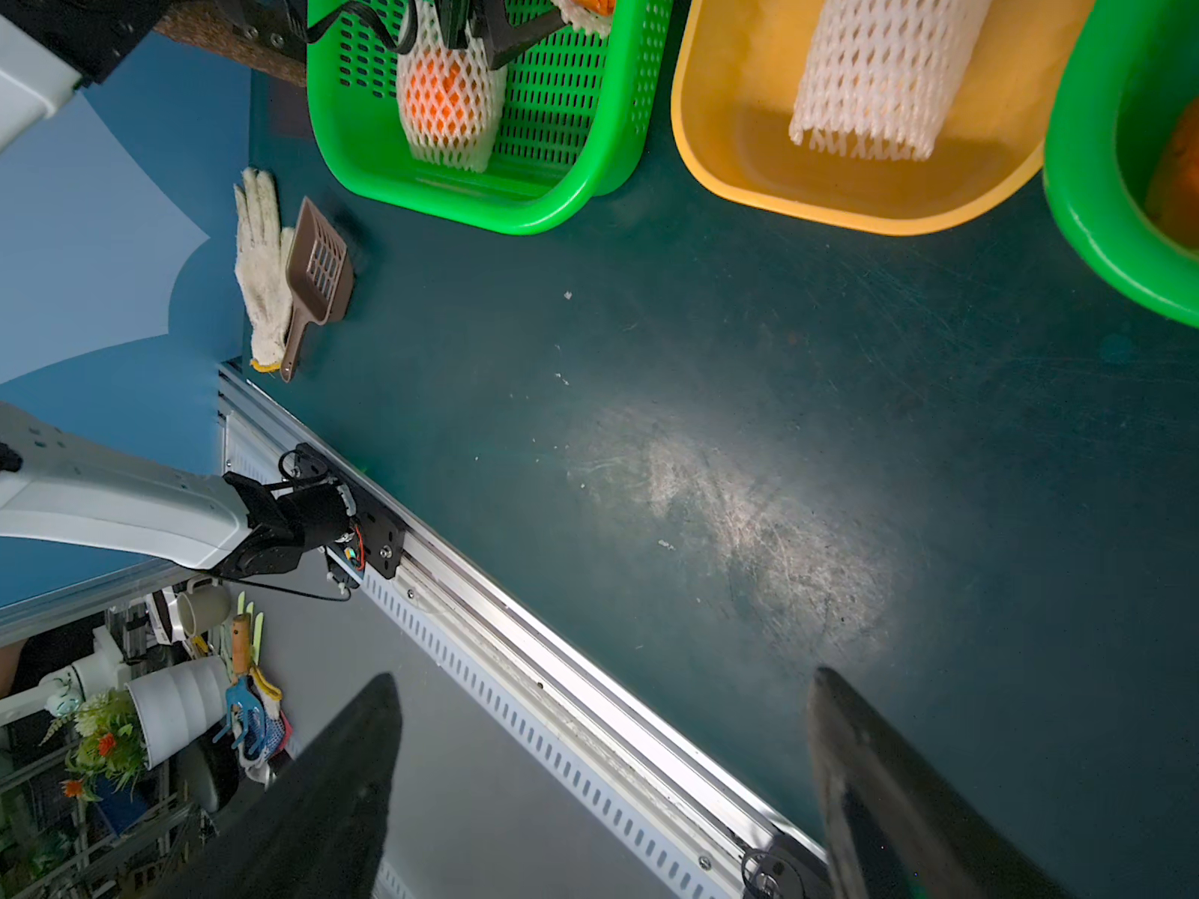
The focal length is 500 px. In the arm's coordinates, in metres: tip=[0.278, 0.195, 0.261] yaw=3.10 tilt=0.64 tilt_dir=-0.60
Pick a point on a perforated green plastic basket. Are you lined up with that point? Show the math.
Perforated green plastic basket: pixel (583, 82)
Spot straight below the gripper: (816, 461)
Gap right in the image: about -0.163 m
Gap up in the image: about 0.234 m
Image right, in the arm's axes = (cos(yaw), sin(yaw)) = (cos(3.10), sin(3.10)) = (-0.999, 0.042)
Image up, in the arm's axes = (-sin(yaw), cos(yaw)) = (-0.042, -0.999)
Move = gap right * image right + gap up * image up = -0.163 * (-0.999, 0.042) + 0.234 * (-0.042, -0.999) = (0.153, -0.241) m
Target = tip + move = (0.278, 0.195) + (0.153, -0.241) = (0.431, -0.046) m
Distance to move = sqrt(0.153^2 + (-0.241)^2) = 0.285 m
Lined up (within 0.02 m)? 0.285 >= 0.02, so no
